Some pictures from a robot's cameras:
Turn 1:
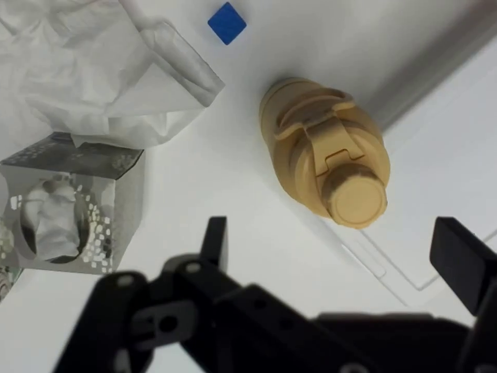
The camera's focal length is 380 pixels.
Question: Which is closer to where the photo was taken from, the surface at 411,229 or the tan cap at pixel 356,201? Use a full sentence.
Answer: Between the surface at 411,229 and the tan cap at pixel 356,201, the one more in the foreground is the tan cap at pixel 356,201.

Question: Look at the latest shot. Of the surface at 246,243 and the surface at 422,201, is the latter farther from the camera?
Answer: no

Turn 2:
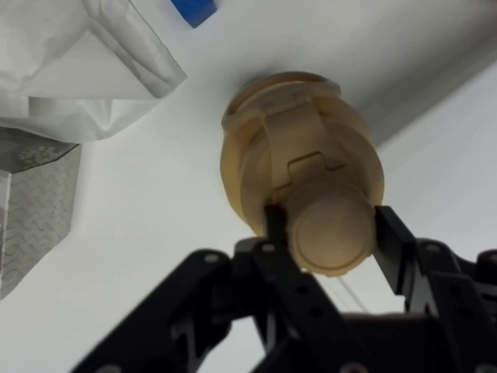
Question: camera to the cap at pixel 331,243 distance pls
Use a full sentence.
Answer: The camera sees the cap at pixel 331,243 at a depth of 0.151 m.

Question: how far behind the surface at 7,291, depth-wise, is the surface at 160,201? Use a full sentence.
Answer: The front-to-back separation from the surface at 7,291 back to the surface at 160,201 is 0.111 m.

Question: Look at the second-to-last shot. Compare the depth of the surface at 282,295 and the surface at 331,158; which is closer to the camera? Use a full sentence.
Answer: In the comparison between the surface at 282,295 and the surface at 331,158, the closer to the camera is the surface at 331,158.

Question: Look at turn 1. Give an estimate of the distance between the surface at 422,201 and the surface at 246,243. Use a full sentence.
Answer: Taking depth into account, the surface at 422,201 and the surface at 246,243 are 0.245 m apart.

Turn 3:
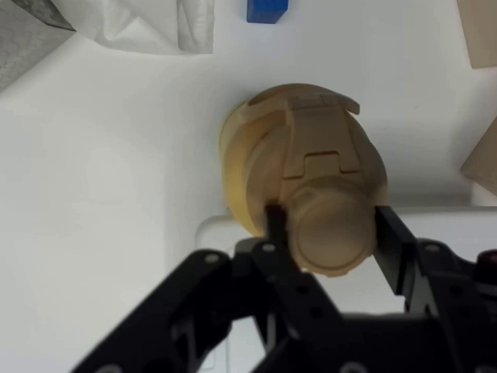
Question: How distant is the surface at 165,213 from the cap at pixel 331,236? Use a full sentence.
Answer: A straight line from the cap at pixel 331,236 to the surface at 165,213 would be 0.289 m long.

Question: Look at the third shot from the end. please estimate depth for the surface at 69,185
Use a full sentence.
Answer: The depth of the surface at 69,185 is 0.368 m.

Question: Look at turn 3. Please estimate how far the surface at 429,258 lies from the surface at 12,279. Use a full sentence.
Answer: Between the surface at 429,258 and the surface at 12,279, the distance is 0.436 m.

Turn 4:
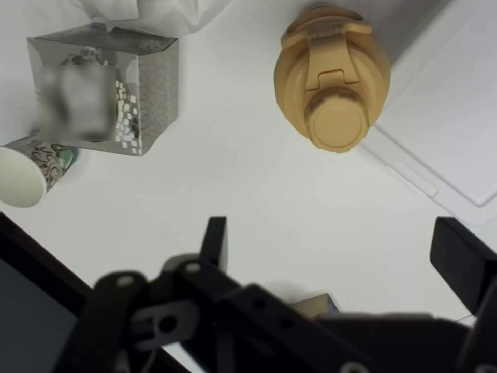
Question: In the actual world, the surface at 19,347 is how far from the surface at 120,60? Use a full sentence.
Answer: distance from the surface at 19,347 to the surface at 120,60 is roughly 1.619 m

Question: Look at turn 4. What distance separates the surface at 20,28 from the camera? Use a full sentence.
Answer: The surface at 20,28 has a depth from the camera of 0.502 m.

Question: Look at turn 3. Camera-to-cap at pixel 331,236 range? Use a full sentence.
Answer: The distance from the camera to the cap at pixel 331,236 is 0.151 m.

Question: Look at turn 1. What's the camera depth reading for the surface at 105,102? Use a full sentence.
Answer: The camera sees the surface at 105,102 at a depth of 0.407 m.

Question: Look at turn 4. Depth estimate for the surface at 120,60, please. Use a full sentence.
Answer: The distance from the camera to the surface at 120,60 is 0.370 m.

